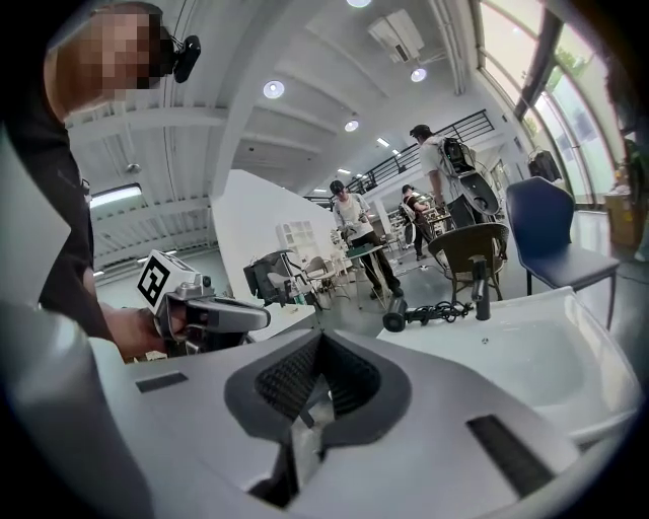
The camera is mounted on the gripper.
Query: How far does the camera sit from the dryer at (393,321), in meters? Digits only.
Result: 0.429
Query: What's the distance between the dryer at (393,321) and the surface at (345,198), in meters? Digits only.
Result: 1.604
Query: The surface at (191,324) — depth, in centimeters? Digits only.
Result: 13.9
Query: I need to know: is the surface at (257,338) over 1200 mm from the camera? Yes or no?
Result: no
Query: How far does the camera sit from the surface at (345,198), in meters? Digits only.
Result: 1.764
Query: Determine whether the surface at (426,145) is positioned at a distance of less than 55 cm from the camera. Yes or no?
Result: no
